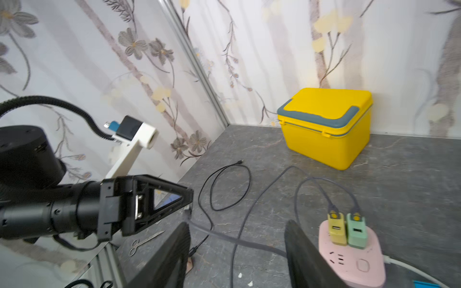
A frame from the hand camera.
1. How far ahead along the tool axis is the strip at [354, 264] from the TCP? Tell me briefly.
Estimated 102 millimetres.
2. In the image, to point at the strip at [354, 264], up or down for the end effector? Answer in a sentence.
Shift down.
